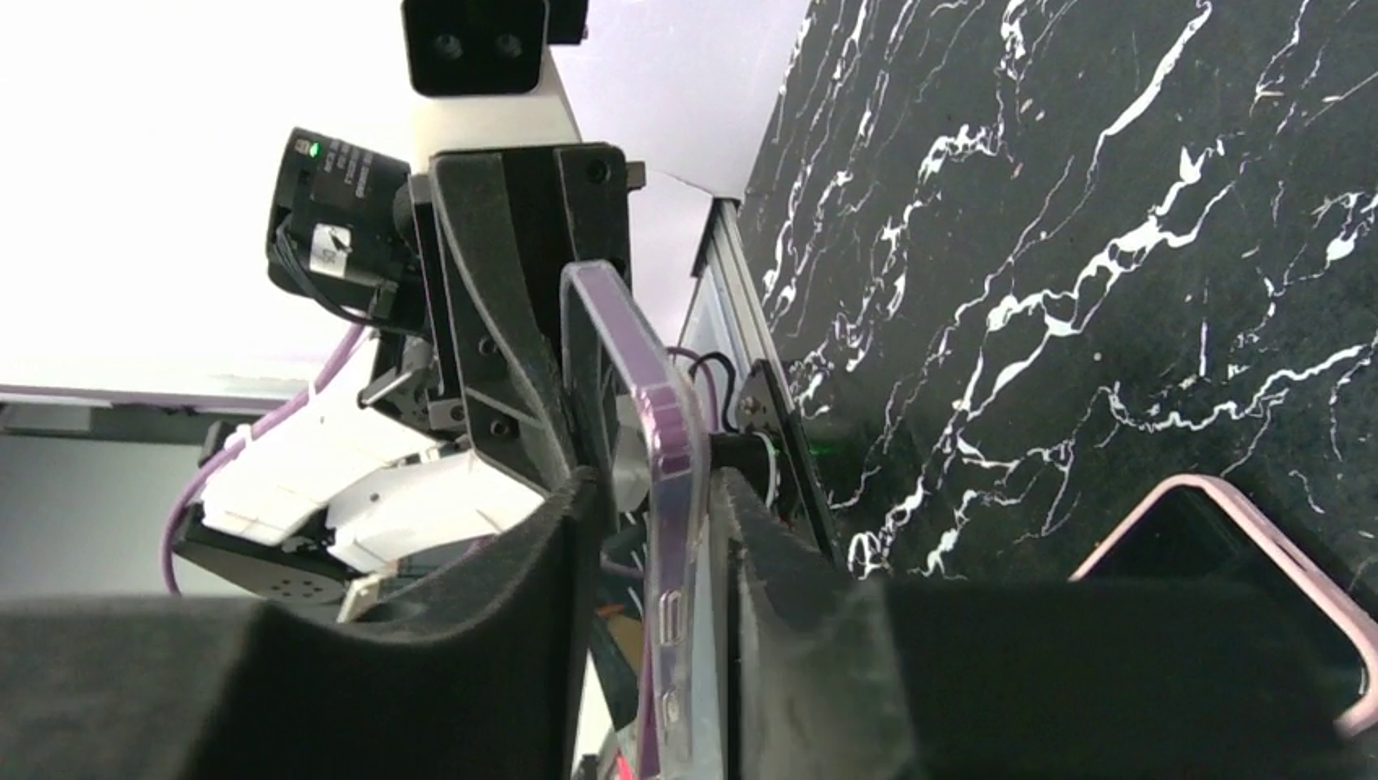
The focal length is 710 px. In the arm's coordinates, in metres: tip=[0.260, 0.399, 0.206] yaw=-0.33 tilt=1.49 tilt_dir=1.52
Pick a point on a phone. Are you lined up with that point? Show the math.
Phone: pixel (1193, 532)
Going straight down, the gripper lands at: (1252, 524)
Offset right in the image ≈ -0.017 m
Offset up in the image ≈ 0.001 m
Image right, in the arm's axes = (cos(yaw), sin(yaw)) = (cos(-0.33), sin(-0.33)) = (0.946, -0.324)
Image up, in the arm's axes = (-sin(yaw), cos(yaw)) = (0.324, 0.946)
Move = offset right × image right + offset up × image up = -0.017 × (0.946, -0.324) + 0.001 × (0.324, 0.946) = (-0.016, 0.006) m
New position = tip + move = (0.260, 0.399) + (-0.016, 0.006) = (0.244, 0.405) m
Length of the move = √((-0.016)² + 0.006²) = 0.017 m
Lined up (within 0.02 m)? 0.017 < 0.02, so yes
